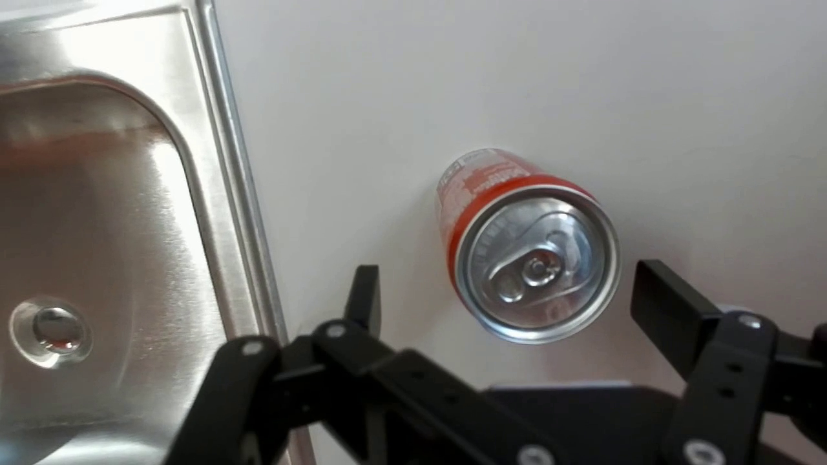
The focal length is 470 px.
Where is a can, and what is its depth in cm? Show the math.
Location: (526, 230)
Edge pixels: (447, 260), (611, 224)
Size in pixels = sqrt((611 - 447)^2 + (260 - 224)^2) = 168 px
Physical size ≈ 5.4 cm
Depth = focal length * physical size / size in pixels = 470 * 5.4 / 168 = 15.1 cm
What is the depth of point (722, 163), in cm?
24.9
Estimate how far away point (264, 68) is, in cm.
23.8
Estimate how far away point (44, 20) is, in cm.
23.0
